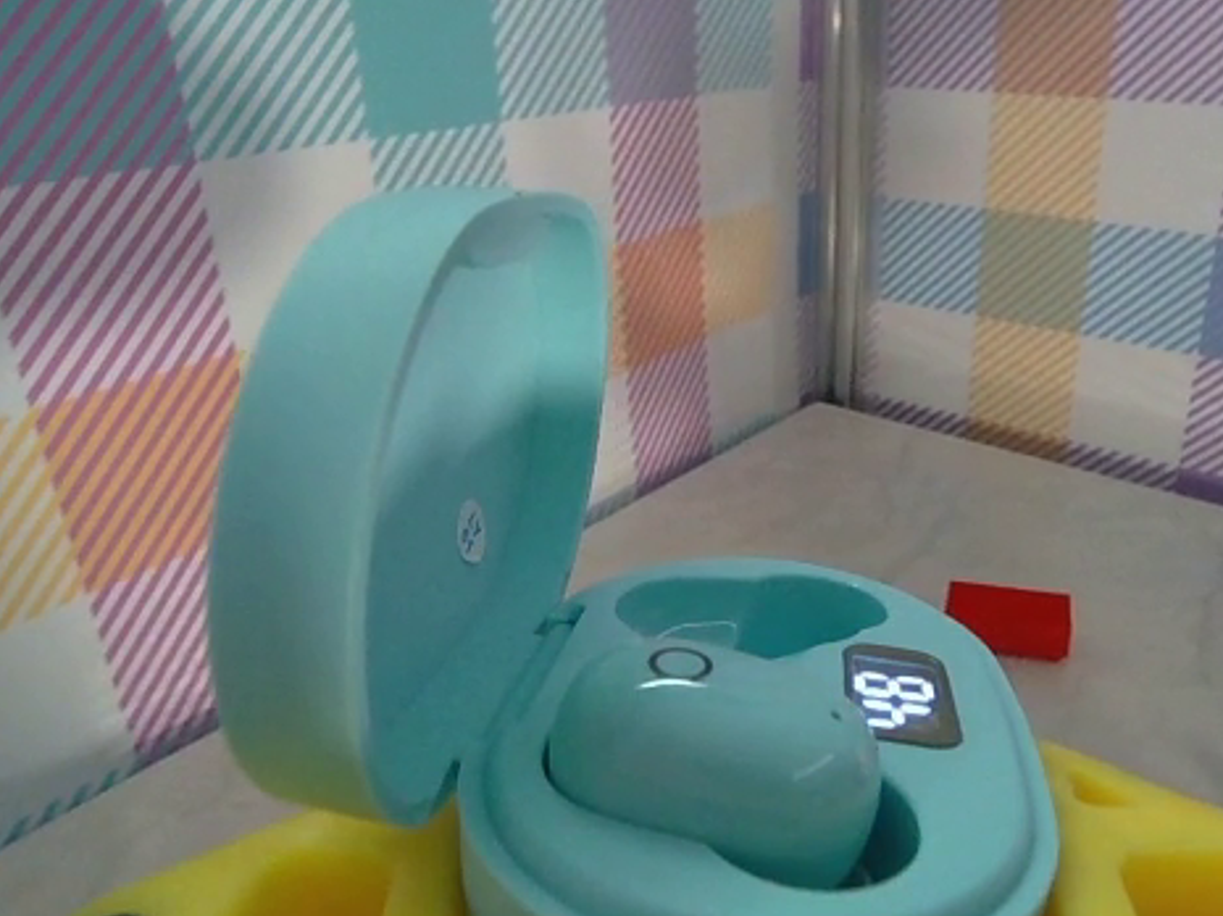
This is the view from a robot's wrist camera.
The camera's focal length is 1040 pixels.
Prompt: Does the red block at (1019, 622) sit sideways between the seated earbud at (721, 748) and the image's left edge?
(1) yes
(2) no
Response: 2

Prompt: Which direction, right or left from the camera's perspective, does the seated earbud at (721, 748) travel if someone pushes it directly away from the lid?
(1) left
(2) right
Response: 2

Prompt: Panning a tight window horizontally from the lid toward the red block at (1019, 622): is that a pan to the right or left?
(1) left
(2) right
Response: 2

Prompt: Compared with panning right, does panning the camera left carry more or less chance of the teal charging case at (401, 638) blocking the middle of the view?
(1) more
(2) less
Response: 1

